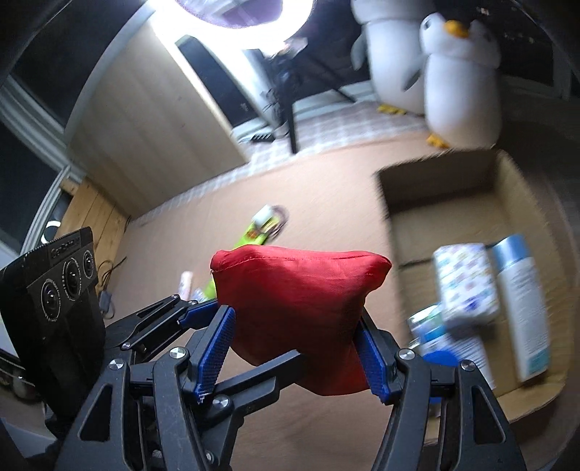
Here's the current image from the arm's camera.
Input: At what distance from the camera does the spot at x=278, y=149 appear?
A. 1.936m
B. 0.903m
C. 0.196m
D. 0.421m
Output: D. 0.421m
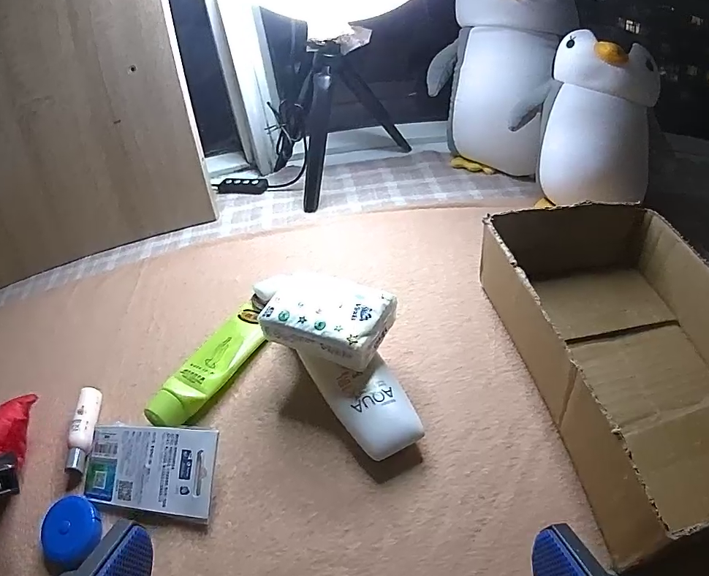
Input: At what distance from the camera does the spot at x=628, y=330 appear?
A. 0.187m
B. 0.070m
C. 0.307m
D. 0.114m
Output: C. 0.307m
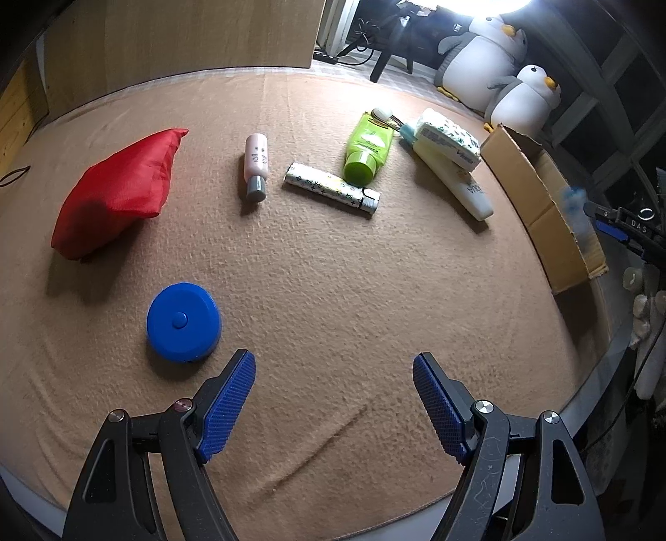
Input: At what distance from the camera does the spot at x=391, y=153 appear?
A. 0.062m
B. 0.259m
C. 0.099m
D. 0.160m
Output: B. 0.259m
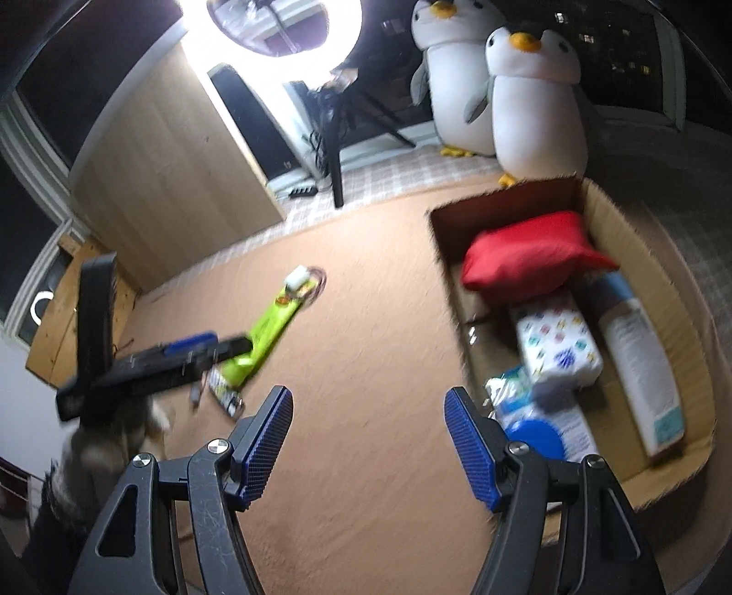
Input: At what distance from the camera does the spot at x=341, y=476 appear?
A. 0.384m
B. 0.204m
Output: B. 0.204m
